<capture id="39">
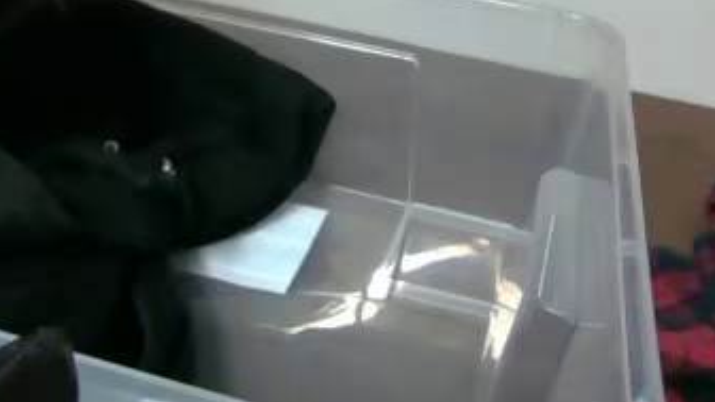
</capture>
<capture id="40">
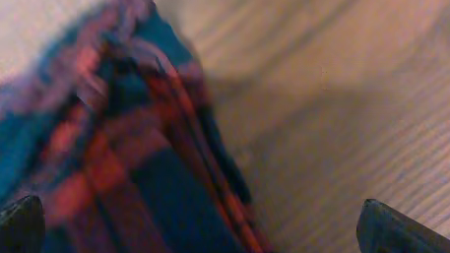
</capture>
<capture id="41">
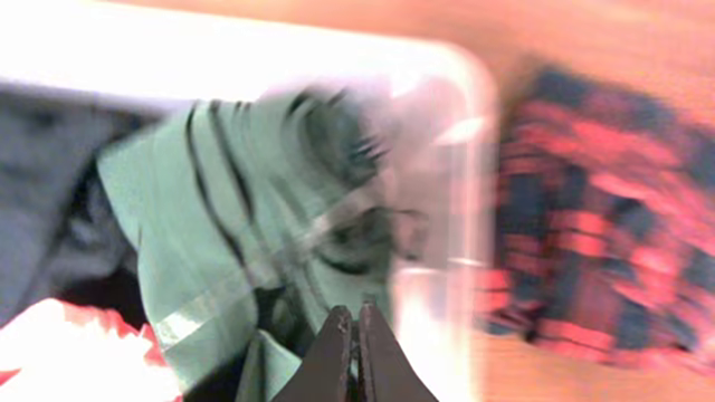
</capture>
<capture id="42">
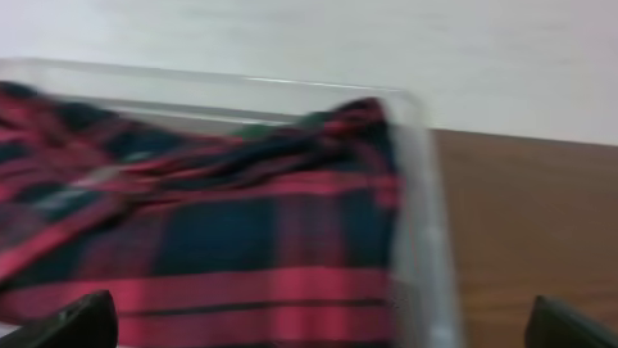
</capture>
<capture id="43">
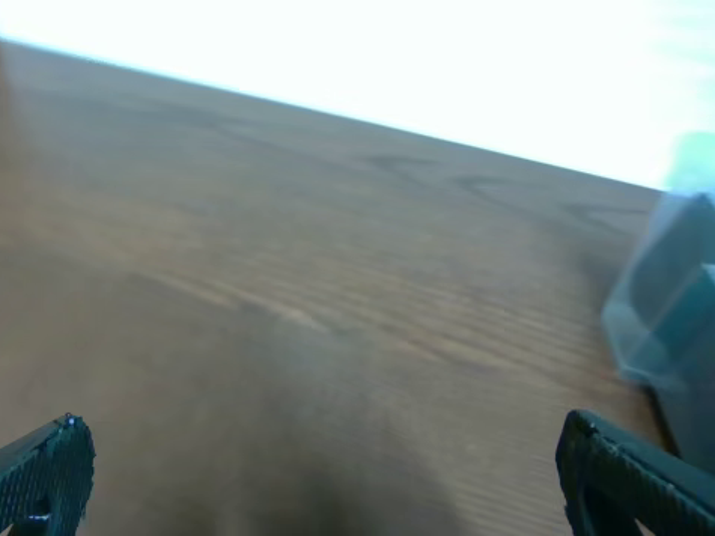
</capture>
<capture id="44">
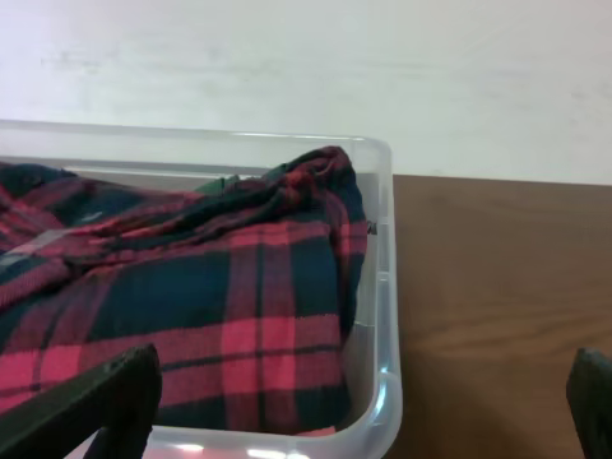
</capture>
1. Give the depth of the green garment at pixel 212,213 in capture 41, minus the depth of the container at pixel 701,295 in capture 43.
-5.9 cm
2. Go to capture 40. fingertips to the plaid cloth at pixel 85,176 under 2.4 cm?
No
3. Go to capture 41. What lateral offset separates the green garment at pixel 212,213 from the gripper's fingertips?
7.5 cm left
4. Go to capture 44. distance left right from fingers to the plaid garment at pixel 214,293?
6.2 cm left
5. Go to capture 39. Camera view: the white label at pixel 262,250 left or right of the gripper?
Left
